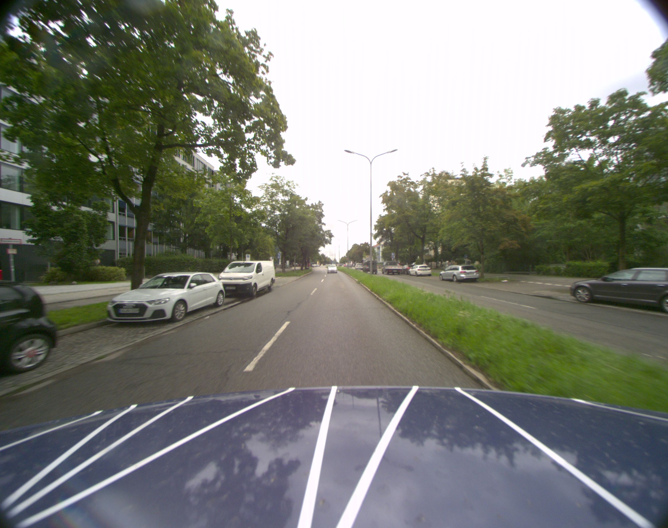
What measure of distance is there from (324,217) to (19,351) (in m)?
47.2

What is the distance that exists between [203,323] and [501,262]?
1345 inches

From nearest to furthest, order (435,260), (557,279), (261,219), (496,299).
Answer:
(496,299) < (261,219) < (557,279) < (435,260)

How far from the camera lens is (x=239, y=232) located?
17.9 meters

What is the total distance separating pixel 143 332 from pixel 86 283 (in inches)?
738

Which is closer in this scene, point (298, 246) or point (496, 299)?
point (496, 299)

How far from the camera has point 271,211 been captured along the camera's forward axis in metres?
33.6

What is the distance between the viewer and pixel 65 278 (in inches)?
784

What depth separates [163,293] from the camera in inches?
283

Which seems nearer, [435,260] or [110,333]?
[110,333]

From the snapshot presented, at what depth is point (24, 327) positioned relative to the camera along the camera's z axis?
373 centimetres

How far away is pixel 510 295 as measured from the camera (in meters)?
12.5

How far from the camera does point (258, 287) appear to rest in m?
13.2

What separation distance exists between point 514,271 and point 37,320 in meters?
36.4

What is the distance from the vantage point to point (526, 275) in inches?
961

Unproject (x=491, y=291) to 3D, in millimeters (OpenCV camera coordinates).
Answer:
(9242, 1645, 14084)

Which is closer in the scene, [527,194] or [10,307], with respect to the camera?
[10,307]

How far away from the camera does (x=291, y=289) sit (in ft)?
52.7

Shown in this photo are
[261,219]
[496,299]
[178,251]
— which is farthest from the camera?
[178,251]

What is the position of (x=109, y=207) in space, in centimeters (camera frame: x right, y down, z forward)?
(-1877, -470, 2020)

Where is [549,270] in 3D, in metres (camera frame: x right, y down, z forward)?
(20.24, 0.58, 22.49)

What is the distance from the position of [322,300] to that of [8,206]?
28474 mm

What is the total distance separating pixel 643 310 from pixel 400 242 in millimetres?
41332
